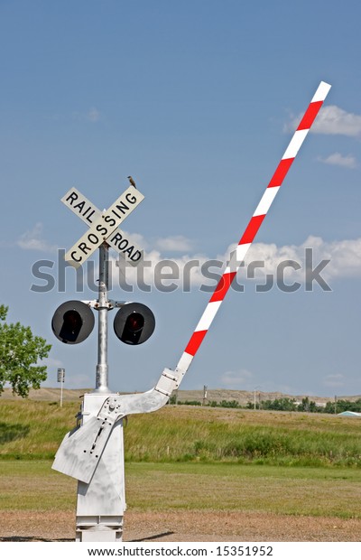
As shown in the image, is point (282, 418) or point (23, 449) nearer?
point (23, 449)

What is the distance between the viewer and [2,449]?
139 feet

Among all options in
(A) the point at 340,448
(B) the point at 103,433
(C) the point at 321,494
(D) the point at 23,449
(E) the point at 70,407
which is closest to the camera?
(B) the point at 103,433

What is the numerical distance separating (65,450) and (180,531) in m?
3.74

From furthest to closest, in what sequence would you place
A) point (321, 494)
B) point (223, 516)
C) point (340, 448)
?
point (340, 448)
point (321, 494)
point (223, 516)

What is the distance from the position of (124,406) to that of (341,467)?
22.4 metres

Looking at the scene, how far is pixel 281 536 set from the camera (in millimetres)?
12484

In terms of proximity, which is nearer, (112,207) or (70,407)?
(112,207)

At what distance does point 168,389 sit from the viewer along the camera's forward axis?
988cm

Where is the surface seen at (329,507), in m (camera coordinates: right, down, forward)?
(2.82, 4.28, 17.31)

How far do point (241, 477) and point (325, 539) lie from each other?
1329 centimetres

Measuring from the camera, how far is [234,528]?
13.2 meters

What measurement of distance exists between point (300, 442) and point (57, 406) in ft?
68.5

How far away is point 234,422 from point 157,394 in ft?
121

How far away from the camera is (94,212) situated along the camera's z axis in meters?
10.4

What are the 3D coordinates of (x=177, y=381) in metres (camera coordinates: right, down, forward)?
(-0.03, 1.10, 9.94)

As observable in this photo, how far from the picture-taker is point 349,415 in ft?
233

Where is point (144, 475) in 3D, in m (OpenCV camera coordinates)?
(-1.01, 5.56, 26.12)

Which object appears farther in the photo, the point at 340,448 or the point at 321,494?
the point at 340,448

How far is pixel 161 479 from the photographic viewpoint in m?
24.8

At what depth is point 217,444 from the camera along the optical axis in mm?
35594

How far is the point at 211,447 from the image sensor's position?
35406 millimetres

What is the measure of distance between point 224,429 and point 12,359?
11.2m
